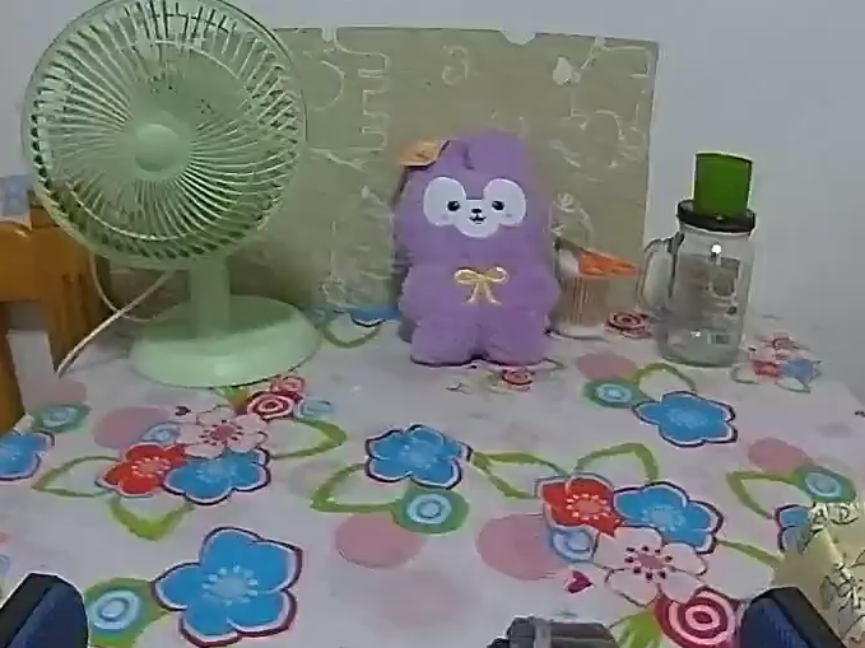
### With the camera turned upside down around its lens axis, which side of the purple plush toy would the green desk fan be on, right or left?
right

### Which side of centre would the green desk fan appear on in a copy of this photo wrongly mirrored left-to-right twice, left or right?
left

